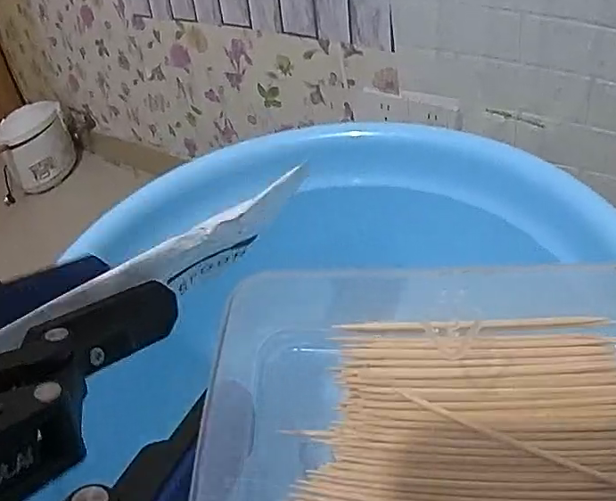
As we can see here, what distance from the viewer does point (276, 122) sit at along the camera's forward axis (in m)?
1.061

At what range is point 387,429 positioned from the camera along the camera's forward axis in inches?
3.75

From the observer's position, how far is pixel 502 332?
9.9cm

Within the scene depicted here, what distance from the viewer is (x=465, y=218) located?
0.246 m

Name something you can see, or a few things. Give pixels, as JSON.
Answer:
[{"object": "clear toothpick box", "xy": [453, 424]}]

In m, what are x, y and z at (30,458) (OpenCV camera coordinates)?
(-0.059, 0.041, 0.096)

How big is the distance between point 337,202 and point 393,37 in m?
0.587

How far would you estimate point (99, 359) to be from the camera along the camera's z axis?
14.1 centimetres

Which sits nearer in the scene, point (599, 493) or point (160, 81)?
point (599, 493)

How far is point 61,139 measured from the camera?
1.551 m

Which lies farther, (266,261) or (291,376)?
(266,261)

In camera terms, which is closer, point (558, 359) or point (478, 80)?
point (558, 359)

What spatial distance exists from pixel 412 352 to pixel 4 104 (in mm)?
2188

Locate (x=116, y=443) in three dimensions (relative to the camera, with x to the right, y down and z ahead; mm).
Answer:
(-90, 84, 224)

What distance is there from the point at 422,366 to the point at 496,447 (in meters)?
0.021

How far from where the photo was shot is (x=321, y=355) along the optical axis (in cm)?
10.7

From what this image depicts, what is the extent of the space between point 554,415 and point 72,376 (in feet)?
0.356

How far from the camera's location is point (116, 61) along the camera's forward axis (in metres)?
1.278
